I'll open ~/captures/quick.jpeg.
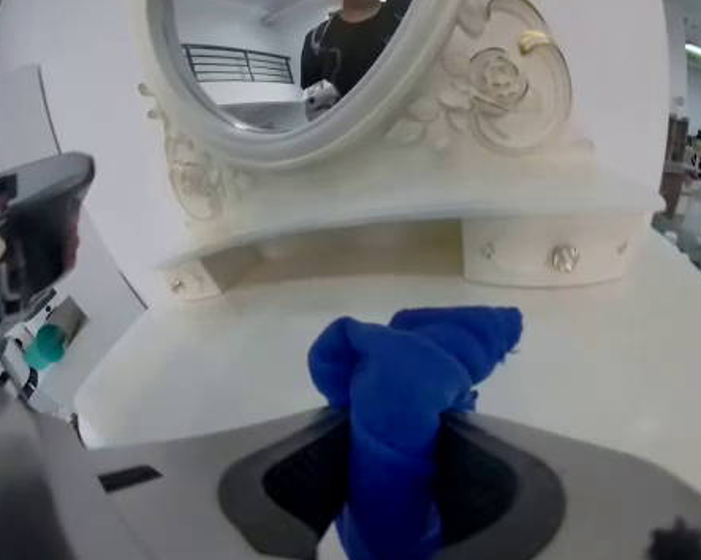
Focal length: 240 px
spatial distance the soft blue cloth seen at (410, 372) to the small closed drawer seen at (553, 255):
17 centimeters
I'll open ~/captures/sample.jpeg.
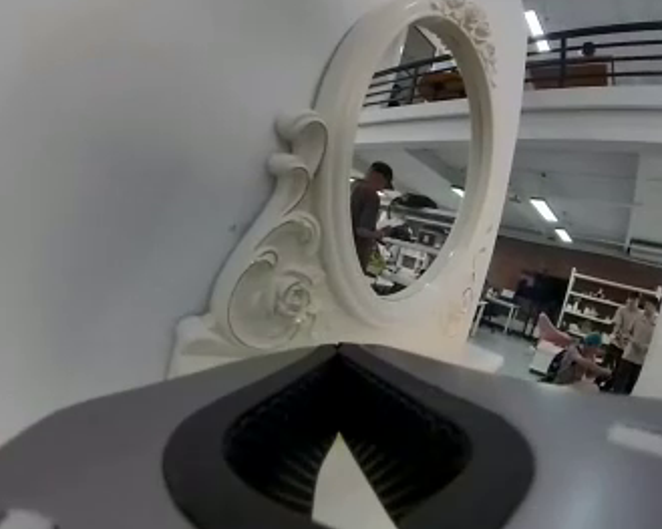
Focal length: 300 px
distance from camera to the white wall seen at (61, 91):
21 centimeters
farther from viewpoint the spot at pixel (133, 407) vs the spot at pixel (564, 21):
the spot at pixel (564, 21)
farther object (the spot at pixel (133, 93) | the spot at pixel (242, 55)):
the spot at pixel (242, 55)
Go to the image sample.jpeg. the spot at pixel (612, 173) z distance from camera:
267 centimeters
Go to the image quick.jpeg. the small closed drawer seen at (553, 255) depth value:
16 centimeters
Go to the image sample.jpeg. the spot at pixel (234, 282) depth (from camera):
35 centimeters
